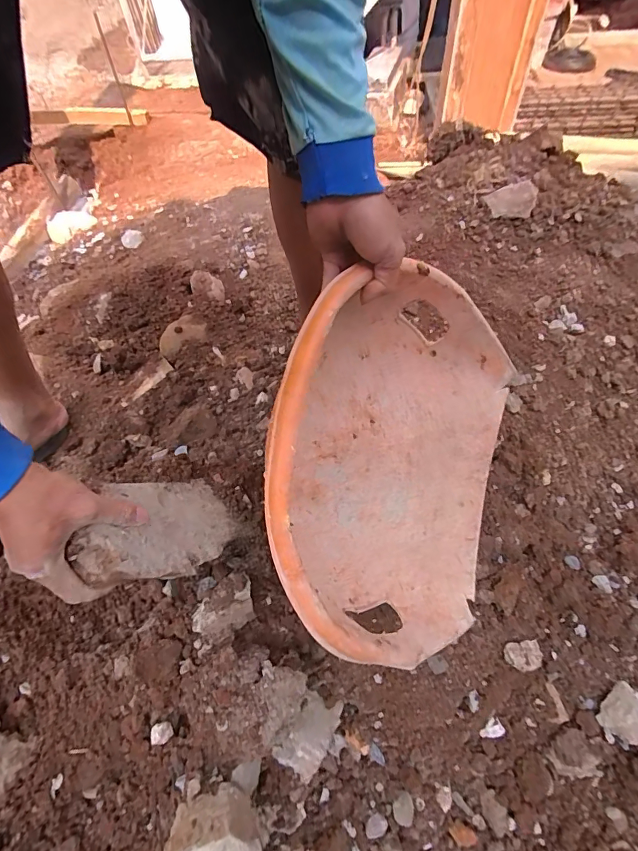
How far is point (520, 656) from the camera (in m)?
0.616
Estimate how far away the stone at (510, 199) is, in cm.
83.0
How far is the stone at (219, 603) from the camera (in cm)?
53.8
